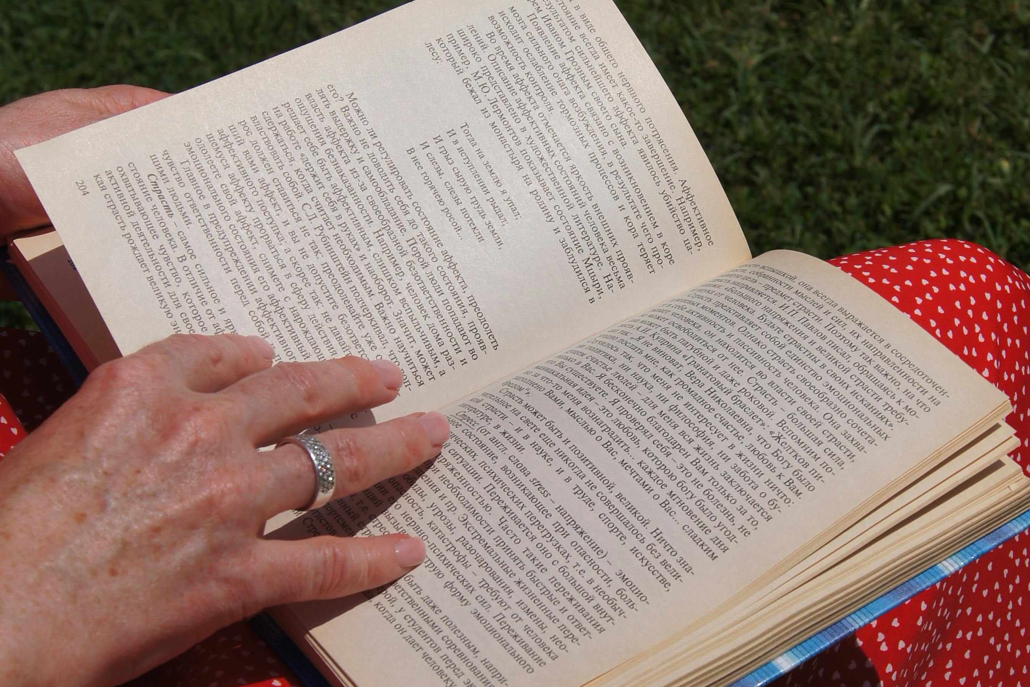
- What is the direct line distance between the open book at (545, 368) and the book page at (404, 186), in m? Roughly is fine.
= 0.07
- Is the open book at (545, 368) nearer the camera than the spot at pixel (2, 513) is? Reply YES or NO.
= NO.
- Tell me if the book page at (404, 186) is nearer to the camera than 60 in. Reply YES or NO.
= YES.
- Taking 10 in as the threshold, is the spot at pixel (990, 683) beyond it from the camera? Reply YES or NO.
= YES.
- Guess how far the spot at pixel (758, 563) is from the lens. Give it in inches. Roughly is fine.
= 21
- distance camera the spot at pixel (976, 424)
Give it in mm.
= 556
